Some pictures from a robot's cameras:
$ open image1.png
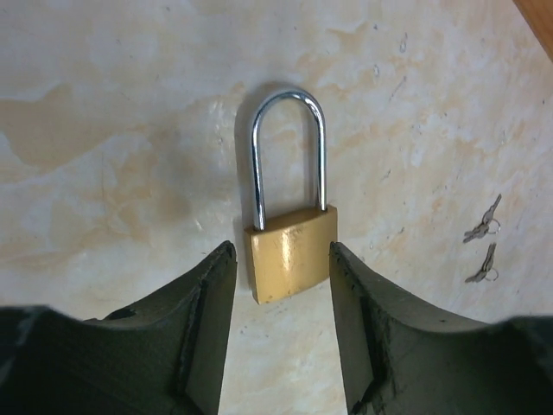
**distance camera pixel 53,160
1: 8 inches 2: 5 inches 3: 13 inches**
2

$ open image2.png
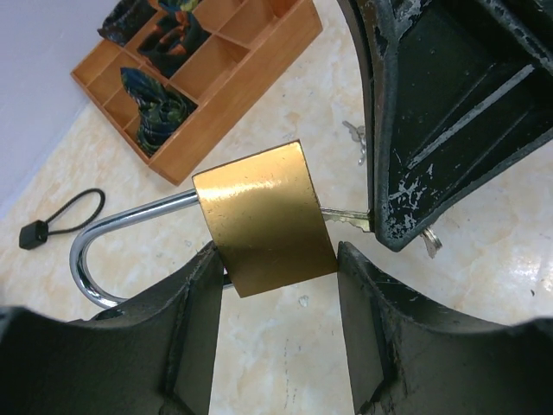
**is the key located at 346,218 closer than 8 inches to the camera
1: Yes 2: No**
1

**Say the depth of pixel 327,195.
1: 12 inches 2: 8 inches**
1

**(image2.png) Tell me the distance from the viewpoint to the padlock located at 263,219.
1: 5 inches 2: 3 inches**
1

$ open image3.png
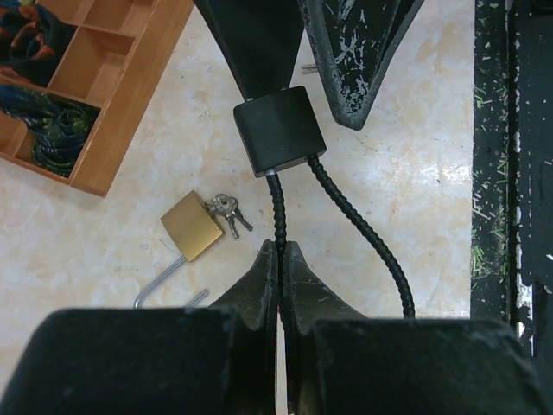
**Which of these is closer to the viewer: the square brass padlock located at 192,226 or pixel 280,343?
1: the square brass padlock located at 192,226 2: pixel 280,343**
2

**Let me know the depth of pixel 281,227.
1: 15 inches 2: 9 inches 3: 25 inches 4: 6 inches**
4

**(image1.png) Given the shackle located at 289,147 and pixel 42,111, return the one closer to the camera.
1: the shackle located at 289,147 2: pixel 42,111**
2

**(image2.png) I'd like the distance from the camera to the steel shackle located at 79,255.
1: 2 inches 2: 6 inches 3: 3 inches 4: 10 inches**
2

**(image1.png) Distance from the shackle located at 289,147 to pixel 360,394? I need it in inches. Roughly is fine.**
5 inches

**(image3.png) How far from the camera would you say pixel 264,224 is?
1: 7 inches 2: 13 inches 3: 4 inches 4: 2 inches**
2

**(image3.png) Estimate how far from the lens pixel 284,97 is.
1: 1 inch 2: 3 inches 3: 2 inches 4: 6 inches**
4

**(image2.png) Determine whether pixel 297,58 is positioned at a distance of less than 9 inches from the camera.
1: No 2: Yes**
1

